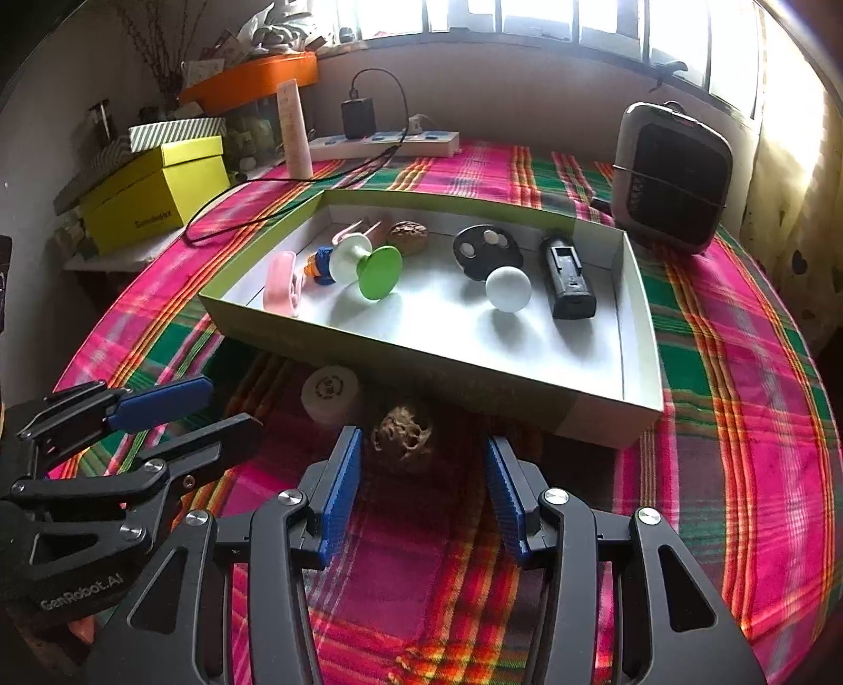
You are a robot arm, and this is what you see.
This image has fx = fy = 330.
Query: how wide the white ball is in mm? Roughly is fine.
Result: 25 millimetres
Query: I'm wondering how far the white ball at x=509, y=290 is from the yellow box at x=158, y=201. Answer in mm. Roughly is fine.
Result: 465 millimetres
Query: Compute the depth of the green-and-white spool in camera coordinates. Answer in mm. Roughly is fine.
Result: 173 millimetres
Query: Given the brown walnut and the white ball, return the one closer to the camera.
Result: the brown walnut
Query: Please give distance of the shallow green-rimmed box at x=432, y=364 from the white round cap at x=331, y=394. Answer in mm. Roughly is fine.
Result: 45 millimetres
